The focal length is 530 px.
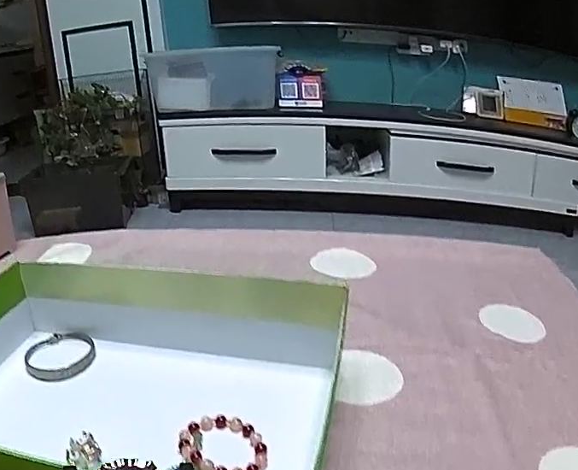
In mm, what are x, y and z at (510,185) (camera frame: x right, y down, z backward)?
(883, -225, -1943)

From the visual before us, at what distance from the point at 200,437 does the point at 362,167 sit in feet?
5.805

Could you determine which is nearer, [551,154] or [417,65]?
[551,154]

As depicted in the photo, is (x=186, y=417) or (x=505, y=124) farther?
(x=505, y=124)

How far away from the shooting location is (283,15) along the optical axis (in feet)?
6.557

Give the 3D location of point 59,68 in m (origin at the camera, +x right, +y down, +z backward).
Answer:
(-0.951, -0.778, -2.104)

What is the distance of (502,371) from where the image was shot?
1.338 feet

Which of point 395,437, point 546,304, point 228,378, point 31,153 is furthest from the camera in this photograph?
point 31,153

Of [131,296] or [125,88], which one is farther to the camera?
[125,88]

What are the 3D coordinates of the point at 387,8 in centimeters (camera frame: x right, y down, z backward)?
(44.5, -91.1, -197.7)

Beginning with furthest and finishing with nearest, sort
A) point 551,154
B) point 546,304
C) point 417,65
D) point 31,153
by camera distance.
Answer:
point 31,153 > point 417,65 > point 551,154 > point 546,304

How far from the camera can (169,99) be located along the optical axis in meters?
1.883

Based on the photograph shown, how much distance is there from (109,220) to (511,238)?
60.07 inches

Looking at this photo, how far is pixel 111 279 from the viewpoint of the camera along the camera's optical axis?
1.295 ft

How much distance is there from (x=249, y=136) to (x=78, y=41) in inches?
35.17

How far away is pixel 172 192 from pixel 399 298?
1.622m

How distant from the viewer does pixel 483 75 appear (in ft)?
6.862

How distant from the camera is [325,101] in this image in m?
2.136

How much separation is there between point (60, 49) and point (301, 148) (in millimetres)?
1136

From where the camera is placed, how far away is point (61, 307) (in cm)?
41.1

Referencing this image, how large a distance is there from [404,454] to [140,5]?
6.976 ft

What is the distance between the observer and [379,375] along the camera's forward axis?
395 millimetres

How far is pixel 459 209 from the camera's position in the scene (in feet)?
6.604
